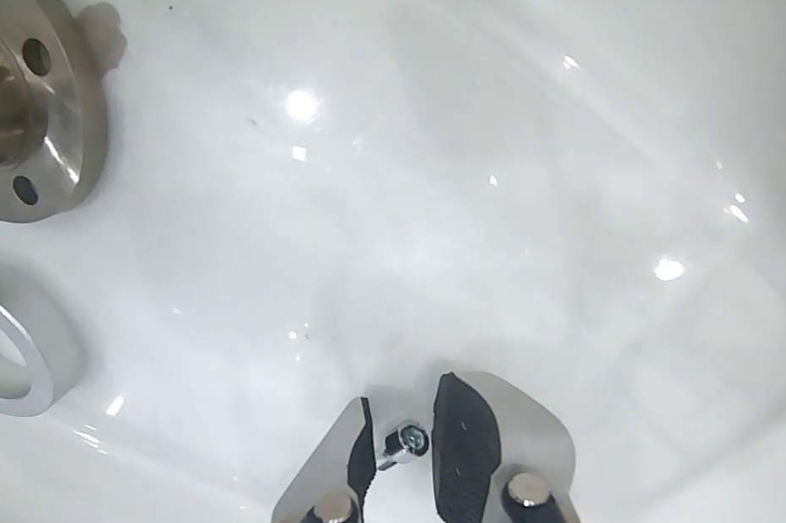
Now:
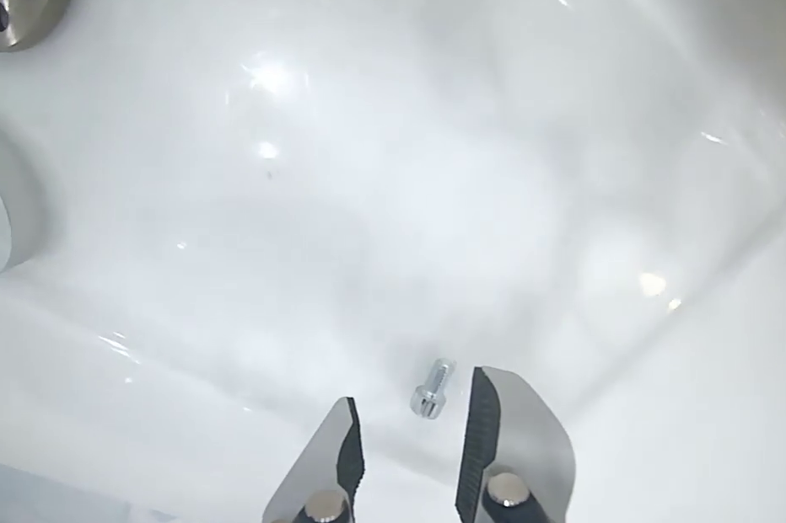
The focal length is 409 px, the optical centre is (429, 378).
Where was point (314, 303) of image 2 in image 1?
hidden
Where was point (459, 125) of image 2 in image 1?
[510, 285]
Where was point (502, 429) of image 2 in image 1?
moved
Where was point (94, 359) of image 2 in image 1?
[133, 473]
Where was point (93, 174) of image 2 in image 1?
[133, 322]
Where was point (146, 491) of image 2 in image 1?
out of view
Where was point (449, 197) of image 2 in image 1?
[496, 347]
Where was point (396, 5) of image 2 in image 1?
[447, 177]
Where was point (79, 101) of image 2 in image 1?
[117, 258]
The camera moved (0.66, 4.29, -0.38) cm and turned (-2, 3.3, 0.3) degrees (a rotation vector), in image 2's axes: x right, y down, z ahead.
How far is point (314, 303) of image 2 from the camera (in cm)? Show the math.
In image 1: hidden, so can't triangulate
Depth by eye ≈ 14.9 cm
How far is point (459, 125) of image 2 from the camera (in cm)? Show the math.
In image 1: (510, 285)
Lens distortion: too large to triangulate
Depth by eye ≈ 11.1 cm
